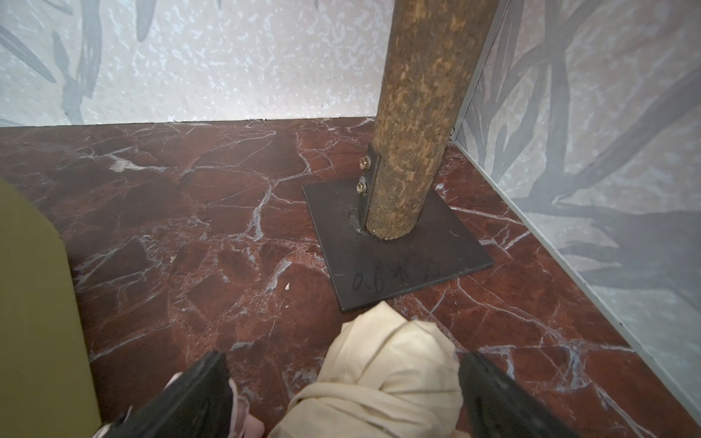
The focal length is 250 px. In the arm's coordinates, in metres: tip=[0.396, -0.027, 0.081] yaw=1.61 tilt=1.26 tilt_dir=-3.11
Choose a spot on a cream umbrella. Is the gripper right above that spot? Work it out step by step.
Cream umbrella: at (387, 371)
Where the gripper would land: (342, 379)
Offset right in the image ≈ 0.019 m
Offset up in the image ≈ 0.001 m
Image right, in the arm's axes = (cos(yaw), sin(yaw)) = (cos(1.61), sin(1.61)) = (-0.039, 0.999)
Image up, in the arm's axes = (-sin(yaw), cos(yaw)) = (-0.999, -0.039)
Move = offset right * image right + offset up * image up = 0.019 * (-0.039, 0.999) + 0.001 * (-0.999, -0.039) = (-0.002, 0.019) m
New position = tip + move = (0.396, -0.027) + (-0.002, 0.019) = (0.394, -0.008) m
Distance to move = sqrt((-0.002)^2 + 0.019^2) = 0.019 m
Lined up (within 0.02 m)? 0.019 < 0.02, so yes
